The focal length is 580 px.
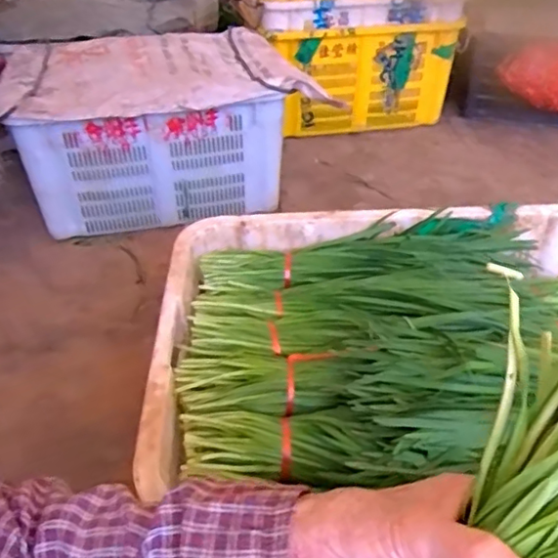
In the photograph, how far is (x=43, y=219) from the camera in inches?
55.17

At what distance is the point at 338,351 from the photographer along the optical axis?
66.8cm

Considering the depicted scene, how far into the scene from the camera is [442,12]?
5.462 ft

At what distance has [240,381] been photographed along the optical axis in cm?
64.7

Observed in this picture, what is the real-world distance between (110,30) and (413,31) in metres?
0.878

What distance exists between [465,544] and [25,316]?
44.75 inches

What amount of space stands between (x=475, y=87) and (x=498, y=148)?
253 mm

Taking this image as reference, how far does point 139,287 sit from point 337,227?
23.20 inches

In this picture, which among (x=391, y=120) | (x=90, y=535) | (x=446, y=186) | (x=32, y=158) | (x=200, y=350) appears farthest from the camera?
(x=391, y=120)

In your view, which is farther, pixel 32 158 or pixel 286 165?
pixel 286 165

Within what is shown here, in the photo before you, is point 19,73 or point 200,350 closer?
point 200,350

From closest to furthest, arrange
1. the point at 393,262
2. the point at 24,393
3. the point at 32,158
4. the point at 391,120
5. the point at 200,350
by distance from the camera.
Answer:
1. the point at 200,350
2. the point at 393,262
3. the point at 24,393
4. the point at 32,158
5. the point at 391,120

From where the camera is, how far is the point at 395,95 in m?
1.802

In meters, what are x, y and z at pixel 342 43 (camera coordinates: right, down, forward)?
(0.185, -0.686, 1.638)

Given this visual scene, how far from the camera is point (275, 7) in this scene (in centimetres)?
156.3

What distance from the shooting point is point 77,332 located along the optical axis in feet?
3.841

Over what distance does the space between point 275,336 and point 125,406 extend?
50.0 centimetres

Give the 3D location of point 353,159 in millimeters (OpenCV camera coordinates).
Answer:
(221, -355, 1698)

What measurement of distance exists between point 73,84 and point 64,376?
61.8cm

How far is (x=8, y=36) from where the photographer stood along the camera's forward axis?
58.32 inches

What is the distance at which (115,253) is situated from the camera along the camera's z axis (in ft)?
4.539

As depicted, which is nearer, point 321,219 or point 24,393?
point 321,219

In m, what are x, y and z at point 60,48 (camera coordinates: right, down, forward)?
(-0.551, -0.580, 1.407)
